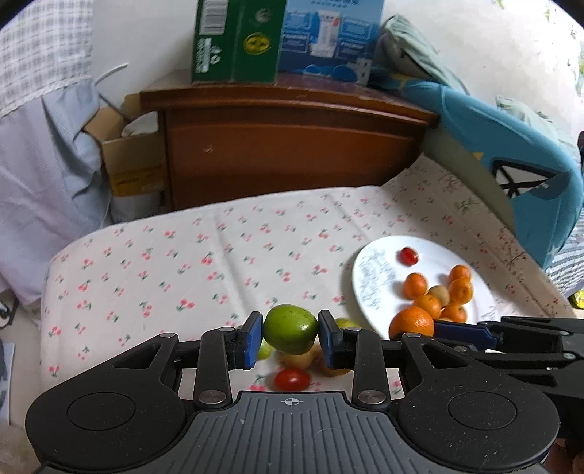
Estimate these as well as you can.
- pixel (68, 349) depth from viewpoint: 0.183 m.
- distance between pixel (225, 228) and pixel (369, 401): 0.308 m.
- depth reading for pixel (369, 401): 0.058 m.
- pixel (68, 349) to pixel (444, 338) straight line: 0.322 m.
- pixel (225, 228) observed depth: 0.340 m.
- viewer distance to pixel (308, 99): 0.339 m.
- depth order pixel (351, 220) vs pixel (444, 338) - farther: Pixel (351, 220).
